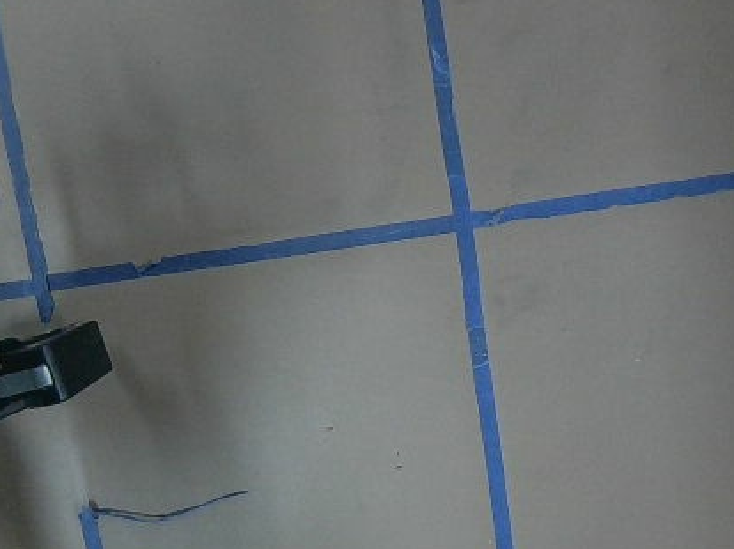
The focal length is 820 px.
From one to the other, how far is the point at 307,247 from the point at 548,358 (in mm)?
155

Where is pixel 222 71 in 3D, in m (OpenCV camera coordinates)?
(-0.080, -0.113, 0.469)

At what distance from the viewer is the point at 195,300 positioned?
1.581 feet

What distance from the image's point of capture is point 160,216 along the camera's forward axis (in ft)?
1.568

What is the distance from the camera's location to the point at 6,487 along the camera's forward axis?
49.7 centimetres

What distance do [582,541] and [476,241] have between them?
0.194 metres

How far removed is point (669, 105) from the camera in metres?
0.463

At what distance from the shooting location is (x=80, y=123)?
474 mm

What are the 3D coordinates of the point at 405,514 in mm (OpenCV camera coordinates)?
(23, 145, 491)

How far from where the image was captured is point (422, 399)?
19.05 inches

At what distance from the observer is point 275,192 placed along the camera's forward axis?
1.557 feet

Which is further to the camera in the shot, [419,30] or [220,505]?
[220,505]

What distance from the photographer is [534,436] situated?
484 millimetres

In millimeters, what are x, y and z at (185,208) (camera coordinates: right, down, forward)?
(-103, -38, 477)

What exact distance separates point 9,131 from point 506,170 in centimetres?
28.1

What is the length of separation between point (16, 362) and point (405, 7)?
0.896ft

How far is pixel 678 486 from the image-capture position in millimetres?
484

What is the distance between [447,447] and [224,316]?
0.153m

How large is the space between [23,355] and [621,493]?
0.341m
